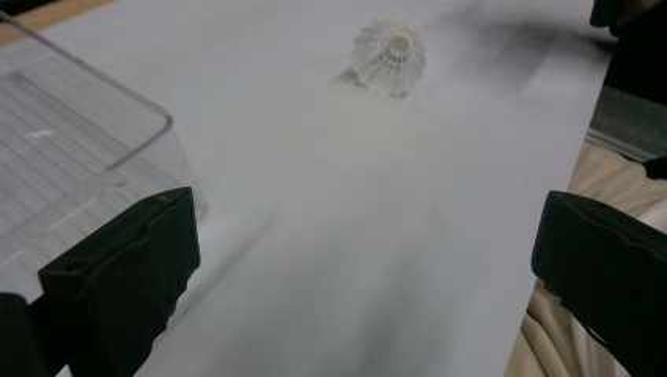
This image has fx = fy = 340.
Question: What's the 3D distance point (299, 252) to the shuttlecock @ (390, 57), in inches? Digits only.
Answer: 7.3

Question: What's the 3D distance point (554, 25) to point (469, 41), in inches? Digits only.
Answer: 4.7

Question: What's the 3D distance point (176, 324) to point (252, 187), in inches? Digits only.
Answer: 3.8

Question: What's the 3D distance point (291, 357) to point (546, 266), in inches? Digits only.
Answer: 5.4

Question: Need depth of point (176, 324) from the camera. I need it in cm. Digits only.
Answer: 18.2

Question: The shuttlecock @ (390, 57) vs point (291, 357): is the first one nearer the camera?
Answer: No

